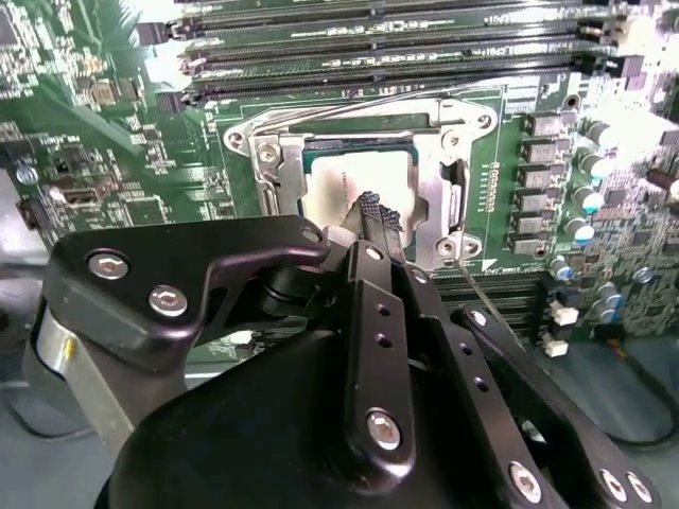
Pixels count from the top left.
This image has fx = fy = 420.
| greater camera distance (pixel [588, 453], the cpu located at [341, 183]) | the cpu located at [341, 183] |
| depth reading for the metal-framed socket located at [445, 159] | 16.3cm |
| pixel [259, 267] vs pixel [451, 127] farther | pixel [451, 127] |
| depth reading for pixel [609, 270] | 19.3cm |
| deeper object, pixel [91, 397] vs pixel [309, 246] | pixel [309, 246] |
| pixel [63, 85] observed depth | 15.1cm |
